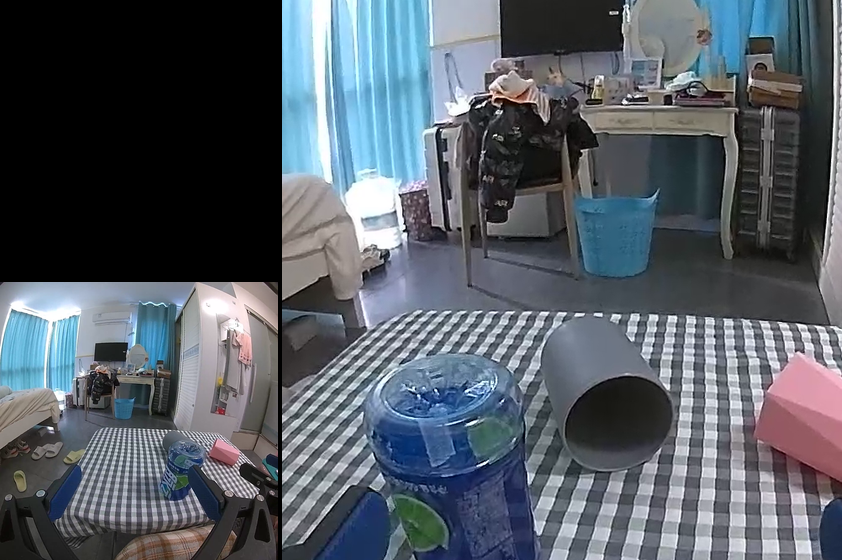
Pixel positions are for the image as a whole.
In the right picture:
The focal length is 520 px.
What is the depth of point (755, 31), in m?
2.25
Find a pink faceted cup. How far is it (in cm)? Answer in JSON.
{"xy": [835, 431], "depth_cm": 28.1}
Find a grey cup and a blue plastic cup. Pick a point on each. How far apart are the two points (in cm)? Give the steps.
Grey cup: pixel (608, 406), depth ≈ 37.1 cm
Blue plastic cup: pixel (457, 481), depth ≈ 19.6 cm
Difference in the image plane ≈ 6.1 cm
Depth difference = 37.1 − 19.6 = 17.5 cm
Total distance = √(difference in the image plane² + depth difference²) = √(6.1² + 17.5²) = 18.5 cm
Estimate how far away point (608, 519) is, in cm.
28.5
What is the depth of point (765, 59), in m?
2.25
